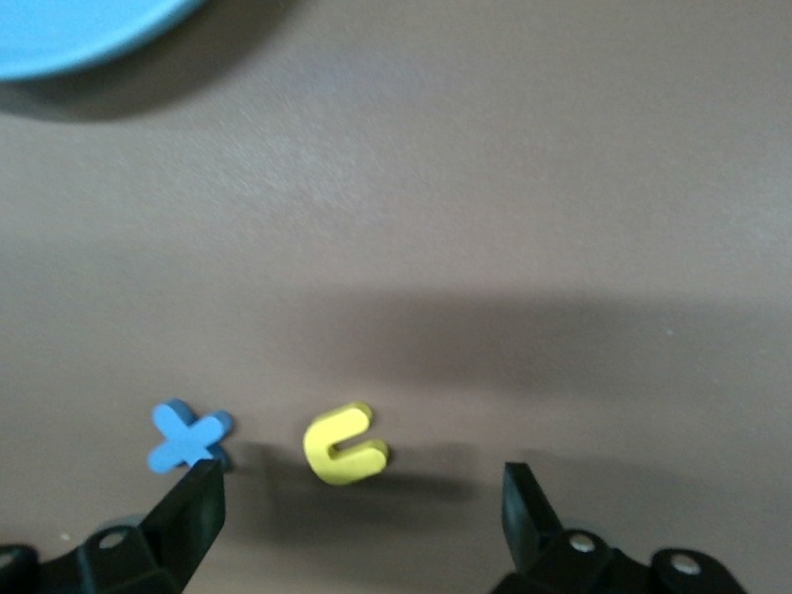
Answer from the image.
Getting the fingertips onto the blue plate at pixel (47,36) requires moving 9.9 cm left, 14.2 cm up and 0.2 cm forward.
I need to move sideways to line up with the yellow letter, and the move is 0.9 cm left.
Relative to where the jaws point in the wrist view, the yellow letter is 0.6 cm up.
